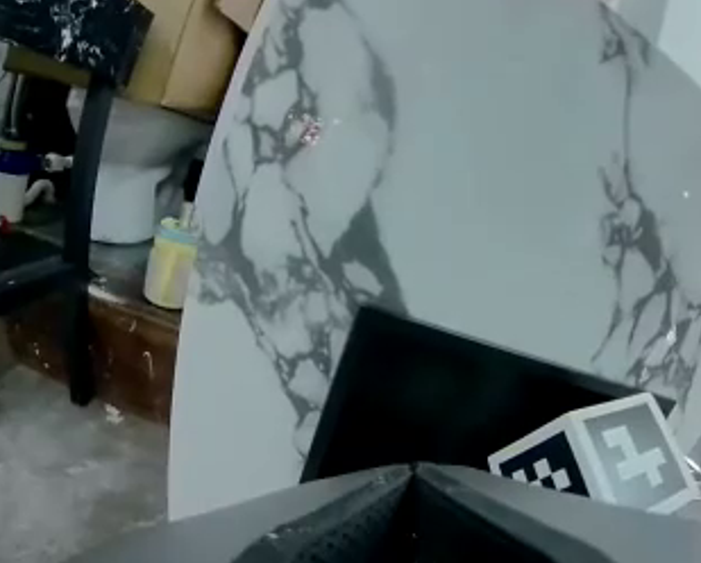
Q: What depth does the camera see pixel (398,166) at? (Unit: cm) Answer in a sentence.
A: The range from the camera to pixel (398,166) is 16.5 cm.
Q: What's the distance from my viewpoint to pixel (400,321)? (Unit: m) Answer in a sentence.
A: Relative to the camera, pixel (400,321) sits at a depth of 0.180 m.
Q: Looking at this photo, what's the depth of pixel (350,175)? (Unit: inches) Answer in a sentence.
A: Seen from the camera, pixel (350,175) lies at a depth of 6.6 in.
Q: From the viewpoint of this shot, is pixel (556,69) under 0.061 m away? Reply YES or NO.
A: NO
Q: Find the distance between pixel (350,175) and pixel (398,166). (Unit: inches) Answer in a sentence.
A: Pixel (398,166) lies at a distance from pixel (350,175) of about 0.9 in.
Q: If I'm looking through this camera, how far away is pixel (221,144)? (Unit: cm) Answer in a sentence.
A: The distance between the lens and pixel (221,144) is 16.4 cm.
